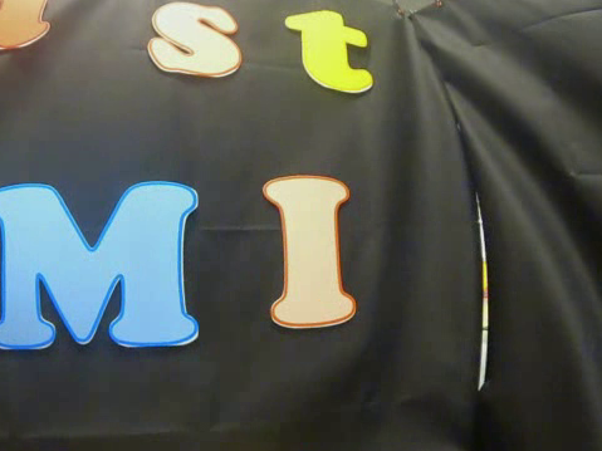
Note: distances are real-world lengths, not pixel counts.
- Determine the distance from the spot at (78, 290) to the spot at (386, 114).
- ~68.0 centimeters
- How much more remote from the camera is the spot at (386, 114) than the spot at (270, 288)?
- ~16.9 centimeters
- From the camera, how far is the spot at (356, 176)?
- ~73.0 centimeters
